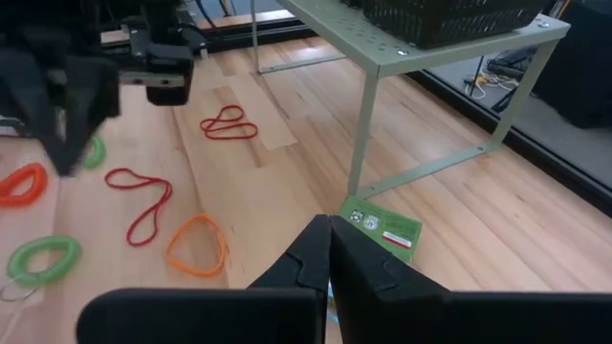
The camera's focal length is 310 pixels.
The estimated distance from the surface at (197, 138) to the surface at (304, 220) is 19.1 centimeters.
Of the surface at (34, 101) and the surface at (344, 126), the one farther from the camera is the surface at (344, 126).
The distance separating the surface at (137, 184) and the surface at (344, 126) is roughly 26.9 centimeters.
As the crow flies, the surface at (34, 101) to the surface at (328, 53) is 50.0 centimeters.
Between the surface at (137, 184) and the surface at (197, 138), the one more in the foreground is the surface at (137, 184).
